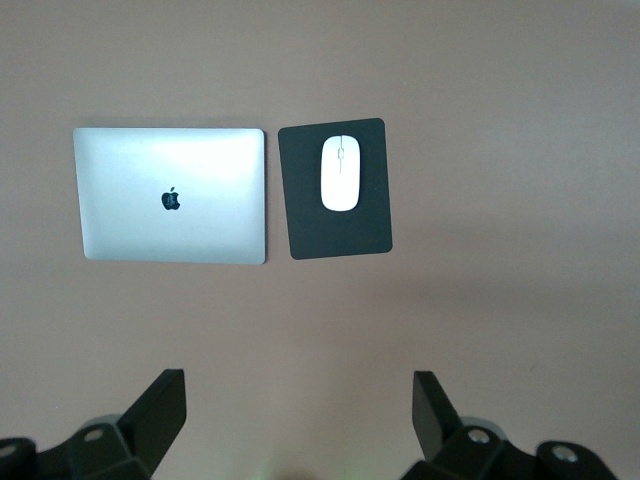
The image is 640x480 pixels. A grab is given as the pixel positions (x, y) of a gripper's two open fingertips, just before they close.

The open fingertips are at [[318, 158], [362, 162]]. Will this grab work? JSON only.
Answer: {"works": true}

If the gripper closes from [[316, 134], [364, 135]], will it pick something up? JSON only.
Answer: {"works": false, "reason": "slips"}

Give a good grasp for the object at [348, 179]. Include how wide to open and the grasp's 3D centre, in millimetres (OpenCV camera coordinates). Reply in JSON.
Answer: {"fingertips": [[315, 173], [365, 173]], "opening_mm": 77, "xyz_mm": [26, -109, 601]}

